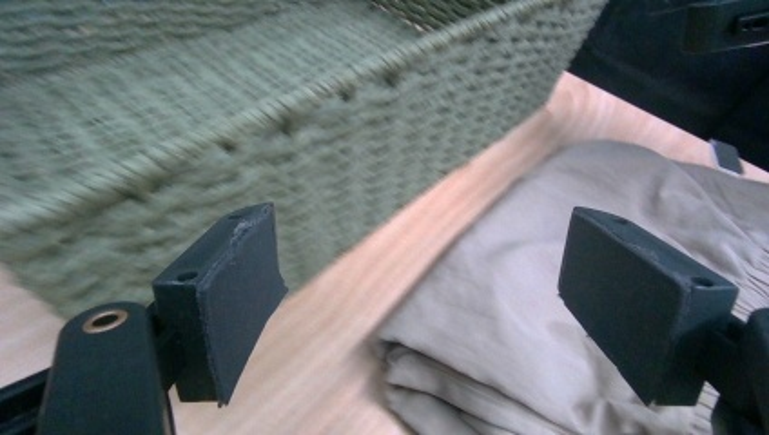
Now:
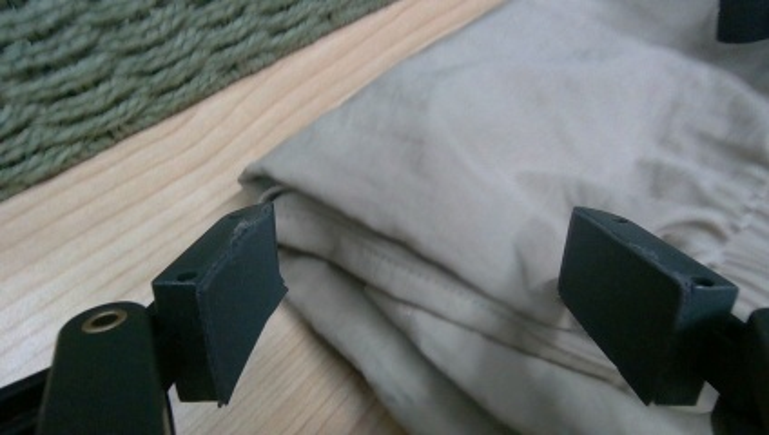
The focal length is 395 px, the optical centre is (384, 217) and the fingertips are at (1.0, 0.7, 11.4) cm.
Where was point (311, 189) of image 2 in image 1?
[431, 353]
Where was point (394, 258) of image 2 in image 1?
[489, 398]
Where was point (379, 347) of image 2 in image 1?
out of view
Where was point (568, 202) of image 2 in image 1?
[586, 346]
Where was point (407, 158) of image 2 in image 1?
[486, 329]
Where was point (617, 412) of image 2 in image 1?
out of view
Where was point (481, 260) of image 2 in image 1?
[545, 398]
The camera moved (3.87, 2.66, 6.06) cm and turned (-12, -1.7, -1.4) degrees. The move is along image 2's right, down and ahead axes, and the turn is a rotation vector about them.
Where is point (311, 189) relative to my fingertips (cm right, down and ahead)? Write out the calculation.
Match in image 1: (431, 353)
Lens distortion: small
With the camera's turn undone = (431, 353) rotated by (12, 1.7, 1.4) degrees = (438, 267)
Shift in x = 438 - 311 = 127 px
Pixels from centre = 438 - 384 = 54 px
Depth = (focal length * move right - pixels from centre * move ahead) / shift = (395 * 3.87 - 54 * 6.06) / 127 = (1528.65 - 327.24) / 127 = 1201.41 / 127 = 9.5 cm
Right of the camera = (x - centre x) * depth / focal length = (311 - 384) * 9.5 / 395 = -1.8 cm
Down from the camera = (y - centre y) * depth / focal length = (189 - 217) * 9.5 / 395 = -0.7 cm
Offset = (right, down, depth) - fingertips = (-1.8, -0.7, 9.5) - (1.0, 0.7, 11.4) = (-2.8, -1.4, -1.9) cm
Would closing now pinch that exact spot? no
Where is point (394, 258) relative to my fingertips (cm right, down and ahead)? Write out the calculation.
Match in image 1: (489, 398)
Lens distortion: small
With the camera's turn undone = (489, 398) rotated by (12, 1.7, 1.4) degrees = (491, 309)
Shift in x = 491 - 394 = 97 px
Pixels from centre = 491 - 384 = 107 px
Depth = (focal length * move right - pixels from centre * move ahead) / shift = (395 * 3.87 - 107 * 6.06) / 97 = (1528.65 - 648.42) / 97 = 880.23 / 97 = 9.1 cm
Right of the camera = (x - centre x) * depth / focal length = (394 - 384) * 9.1 / 395 = 0.2 cm
Down from the camera = (y - centre y) * depth / focal length = (258 - 217) * 9.1 / 395 = 0.9 cm
Offset = (right, down, depth) - fingertips = (0.2, 0.9, 9.1) - (1.0, 0.7, 11.4) = (-0.8, 0.2, -2.3) cm
Would closing now pinch that exact spot? yes
